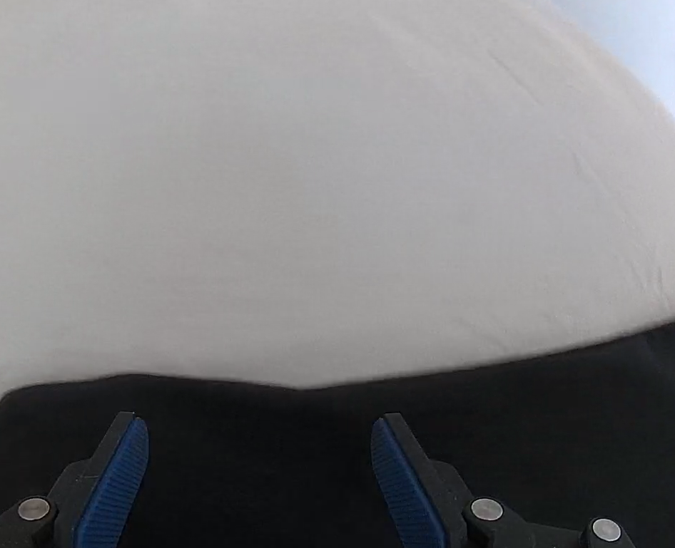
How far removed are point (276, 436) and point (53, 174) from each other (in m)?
0.160

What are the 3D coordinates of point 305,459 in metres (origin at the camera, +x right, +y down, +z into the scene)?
(-0.010, 0.066, 0.148)

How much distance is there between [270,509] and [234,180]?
139 millimetres

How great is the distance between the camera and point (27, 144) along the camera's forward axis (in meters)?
0.180

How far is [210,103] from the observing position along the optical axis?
20.7 centimetres

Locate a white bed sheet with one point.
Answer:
(235, 169)

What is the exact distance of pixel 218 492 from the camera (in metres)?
0.135

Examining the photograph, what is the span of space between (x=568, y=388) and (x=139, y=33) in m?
0.303

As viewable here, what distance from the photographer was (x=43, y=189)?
173 mm

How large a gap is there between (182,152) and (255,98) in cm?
5.0

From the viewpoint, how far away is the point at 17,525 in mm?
56

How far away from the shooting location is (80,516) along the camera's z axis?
0.207 ft

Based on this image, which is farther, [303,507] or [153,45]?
[153,45]

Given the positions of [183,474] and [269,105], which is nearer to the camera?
[183,474]

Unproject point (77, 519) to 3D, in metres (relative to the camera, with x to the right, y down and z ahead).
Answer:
(-0.047, 0.046, 0.062)

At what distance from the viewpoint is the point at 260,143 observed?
20.4 centimetres

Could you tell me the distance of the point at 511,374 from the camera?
18.6 cm
